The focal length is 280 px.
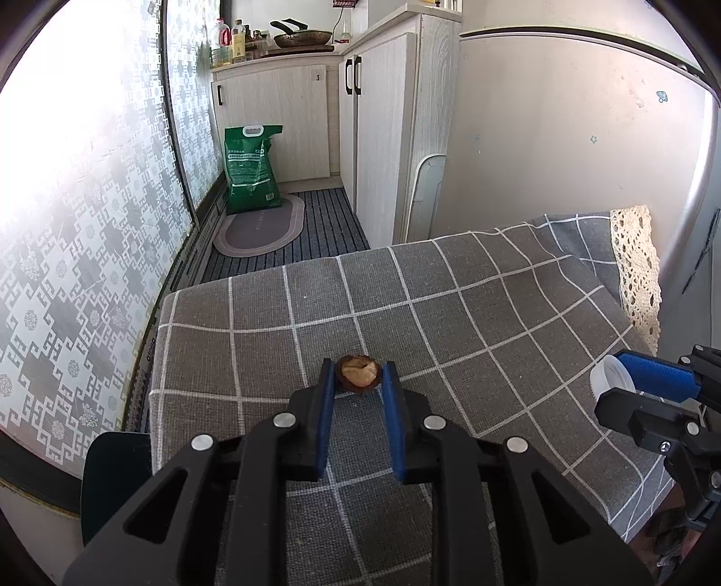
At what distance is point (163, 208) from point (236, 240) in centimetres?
38.4

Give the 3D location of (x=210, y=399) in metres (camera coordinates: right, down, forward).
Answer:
(-0.057, 0.038, 0.091)

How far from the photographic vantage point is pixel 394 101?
43.6 cm

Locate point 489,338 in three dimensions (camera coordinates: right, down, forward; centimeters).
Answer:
(6.9, 2.1, 13.5)

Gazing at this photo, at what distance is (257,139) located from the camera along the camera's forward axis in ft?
3.357

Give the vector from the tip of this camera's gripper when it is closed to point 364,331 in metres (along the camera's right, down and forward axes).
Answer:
(0.003, -0.019, 0.004)

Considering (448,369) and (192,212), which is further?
(192,212)

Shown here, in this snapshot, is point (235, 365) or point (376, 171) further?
point (376, 171)

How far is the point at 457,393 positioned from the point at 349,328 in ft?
0.198

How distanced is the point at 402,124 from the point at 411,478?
20.53 inches

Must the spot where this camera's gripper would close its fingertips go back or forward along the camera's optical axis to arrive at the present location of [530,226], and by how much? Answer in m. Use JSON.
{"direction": "forward", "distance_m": 0.060}

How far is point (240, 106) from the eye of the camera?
0.927 m

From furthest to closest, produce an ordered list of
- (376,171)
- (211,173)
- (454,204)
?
1. (211,173)
2. (376,171)
3. (454,204)

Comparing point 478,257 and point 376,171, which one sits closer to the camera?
point 478,257

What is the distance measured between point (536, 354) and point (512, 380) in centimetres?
2.4

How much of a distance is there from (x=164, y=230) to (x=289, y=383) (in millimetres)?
752

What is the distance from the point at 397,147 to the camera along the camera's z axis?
1.565 ft

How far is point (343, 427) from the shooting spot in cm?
10.2

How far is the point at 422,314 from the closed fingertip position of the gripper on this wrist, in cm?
4.5

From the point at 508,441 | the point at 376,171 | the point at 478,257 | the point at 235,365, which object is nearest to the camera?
the point at 508,441

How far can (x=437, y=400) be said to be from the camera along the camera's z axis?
0.113 meters

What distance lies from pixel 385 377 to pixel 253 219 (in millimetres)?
1157

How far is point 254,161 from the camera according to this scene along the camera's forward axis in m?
1.050

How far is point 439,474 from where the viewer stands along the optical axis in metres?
0.059

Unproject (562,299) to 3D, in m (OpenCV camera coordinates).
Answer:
(0.137, 0.001, 0.149)

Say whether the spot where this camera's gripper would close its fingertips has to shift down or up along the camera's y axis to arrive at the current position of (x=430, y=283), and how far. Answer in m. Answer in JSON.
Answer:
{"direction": "up", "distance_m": 0.044}

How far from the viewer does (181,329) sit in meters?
0.110
